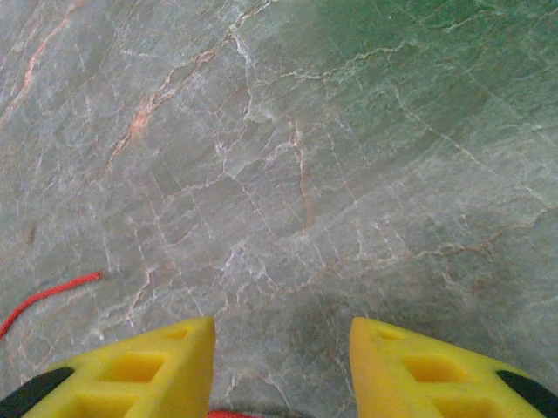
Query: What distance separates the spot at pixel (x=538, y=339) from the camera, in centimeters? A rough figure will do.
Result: Around 9 cm.
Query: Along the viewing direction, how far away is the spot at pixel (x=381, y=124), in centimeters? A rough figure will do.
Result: 11 cm or so.
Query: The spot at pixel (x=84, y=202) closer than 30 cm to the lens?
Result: Yes
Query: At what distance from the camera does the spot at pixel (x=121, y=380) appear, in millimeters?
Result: About 71 mm from the camera.
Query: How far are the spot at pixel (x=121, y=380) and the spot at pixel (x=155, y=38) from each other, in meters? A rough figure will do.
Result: ~0.16 m
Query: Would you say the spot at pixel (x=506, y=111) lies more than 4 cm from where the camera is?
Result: Yes
